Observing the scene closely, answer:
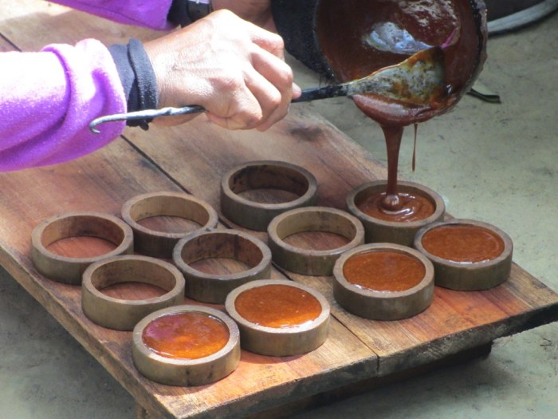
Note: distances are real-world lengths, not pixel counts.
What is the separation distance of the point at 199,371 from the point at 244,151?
4.69 ft

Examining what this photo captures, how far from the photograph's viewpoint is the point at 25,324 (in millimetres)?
4583

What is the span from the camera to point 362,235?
13.8 ft

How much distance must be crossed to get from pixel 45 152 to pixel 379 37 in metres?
1.12

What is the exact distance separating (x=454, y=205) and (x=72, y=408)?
5.26 ft

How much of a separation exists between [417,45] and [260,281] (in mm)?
760

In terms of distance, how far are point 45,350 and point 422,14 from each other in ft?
3.85

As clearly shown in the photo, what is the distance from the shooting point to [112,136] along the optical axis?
361 centimetres

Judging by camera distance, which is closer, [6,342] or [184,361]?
[184,361]

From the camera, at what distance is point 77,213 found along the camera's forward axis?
425 cm

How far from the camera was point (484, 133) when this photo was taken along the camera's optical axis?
6.01m

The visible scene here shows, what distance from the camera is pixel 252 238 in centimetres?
415

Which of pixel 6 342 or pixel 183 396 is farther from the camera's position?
pixel 6 342

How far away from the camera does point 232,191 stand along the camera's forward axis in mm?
4534

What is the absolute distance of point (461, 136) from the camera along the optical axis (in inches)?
236

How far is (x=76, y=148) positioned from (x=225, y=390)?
1.81ft

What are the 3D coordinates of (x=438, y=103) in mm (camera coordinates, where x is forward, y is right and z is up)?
(4204, 352, 235)

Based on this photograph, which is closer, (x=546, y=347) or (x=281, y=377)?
(x=281, y=377)

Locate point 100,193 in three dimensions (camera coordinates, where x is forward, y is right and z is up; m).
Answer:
(4.54, -0.43, 0.04)

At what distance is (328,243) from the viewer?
14.2 ft

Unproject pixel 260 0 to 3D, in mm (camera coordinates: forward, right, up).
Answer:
(4605, -45, 507)
